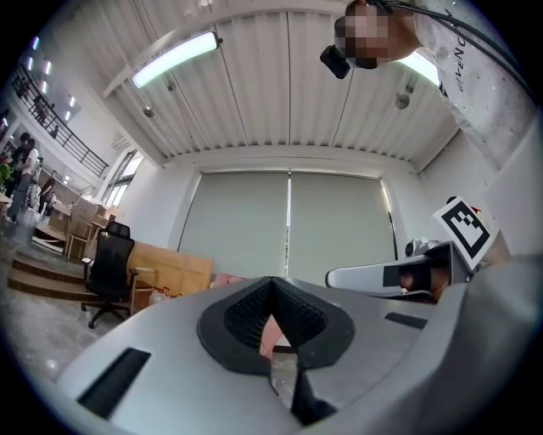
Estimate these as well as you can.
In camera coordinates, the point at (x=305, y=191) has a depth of 1.90 meters.
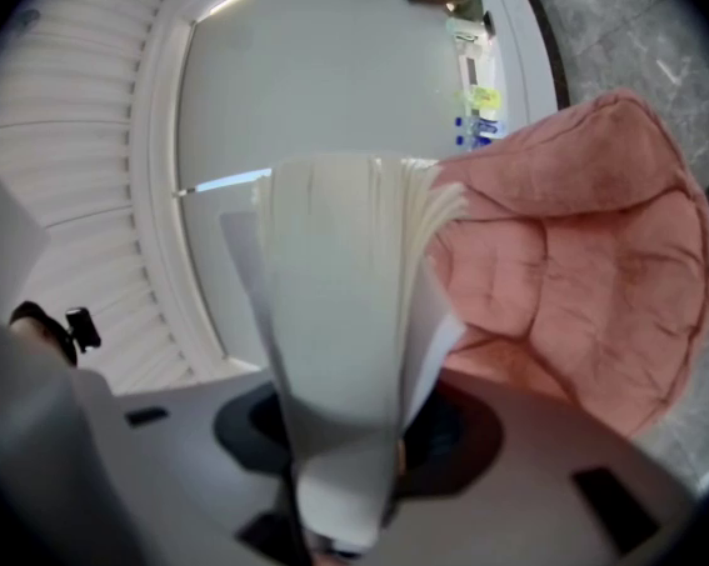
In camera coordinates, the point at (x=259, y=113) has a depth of 0.76 meters.
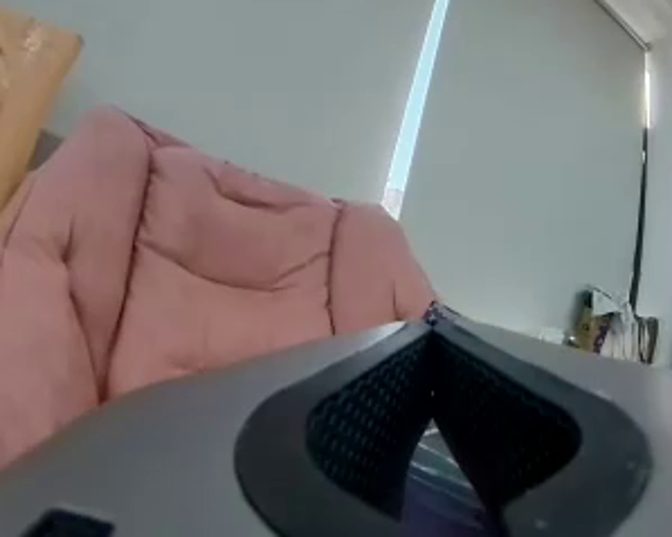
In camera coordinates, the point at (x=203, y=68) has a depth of 0.81 meters.
